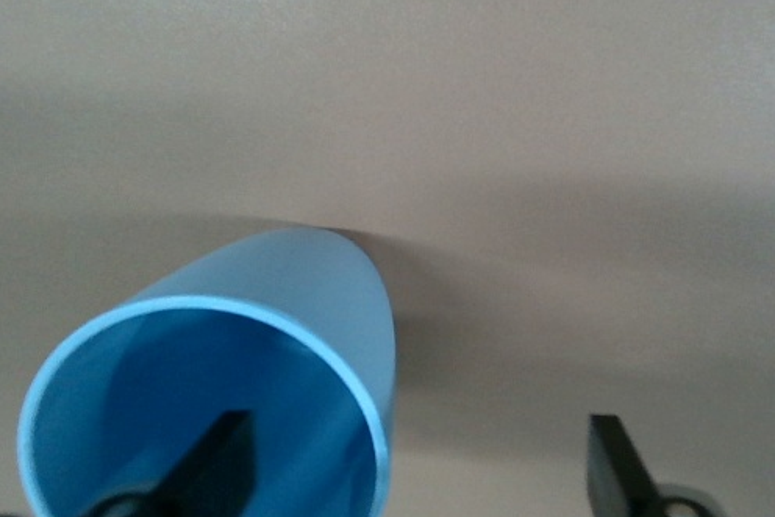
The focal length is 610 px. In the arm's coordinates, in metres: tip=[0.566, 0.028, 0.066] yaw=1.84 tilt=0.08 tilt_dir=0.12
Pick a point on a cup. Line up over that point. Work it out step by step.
Cup: pixel (230, 350)
Where the gripper would land: (438, 331)
Error right in the image: about -0.073 m
Error up in the image: about 0.001 m
Image right, in the arm's axes = (cos(yaw), sin(yaw)) = (cos(1.84), sin(1.84)) = (-0.266, 0.964)
Image up, in the arm's axes = (-sin(yaw), cos(yaw)) = (-0.964, -0.266)
Move = error right * image right + error up * image up = -0.073 * (-0.266, 0.964) + 0.001 * (-0.964, -0.266) = (0.018, -0.071) m
Goal = tip + move = (0.566, 0.028) + (0.018, -0.071) = (0.584, -0.043) m
Distance to move = sqrt(0.018^2 + (-0.071)^2) = 0.073 m
Lined up already (within 0.02 m)? 0.073 >= 0.02, so no
